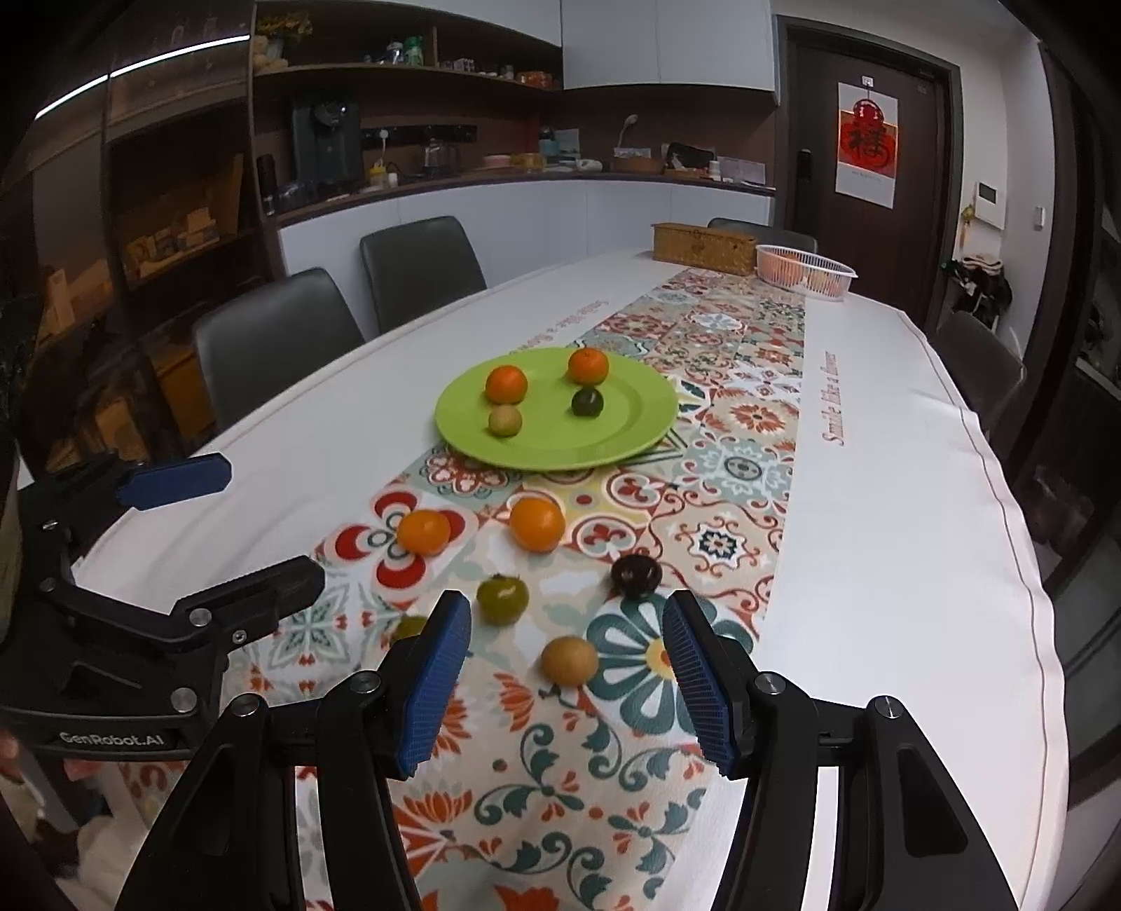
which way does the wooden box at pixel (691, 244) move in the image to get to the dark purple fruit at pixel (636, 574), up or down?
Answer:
down
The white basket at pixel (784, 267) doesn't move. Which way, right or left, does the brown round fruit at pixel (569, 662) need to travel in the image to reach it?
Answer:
right
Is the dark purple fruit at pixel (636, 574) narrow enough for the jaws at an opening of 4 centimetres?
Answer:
yep
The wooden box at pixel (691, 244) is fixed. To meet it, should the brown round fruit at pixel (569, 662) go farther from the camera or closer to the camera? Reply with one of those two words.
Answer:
farther
